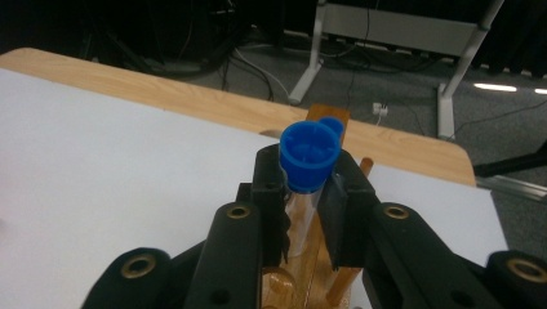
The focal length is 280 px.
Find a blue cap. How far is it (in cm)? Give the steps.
Position in the image: (310, 146)
Edge pixels: (311, 121), (311, 191)
Size in the image = 191 − 121 = 70 px
Real size ≈ 2.1 cm
Depth = focal length × real size ÷ size in the image = 280 × 2.1 ÷ 70 = 8.4 cm
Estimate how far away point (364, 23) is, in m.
1.45
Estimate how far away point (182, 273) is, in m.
0.06
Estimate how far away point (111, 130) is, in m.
0.35
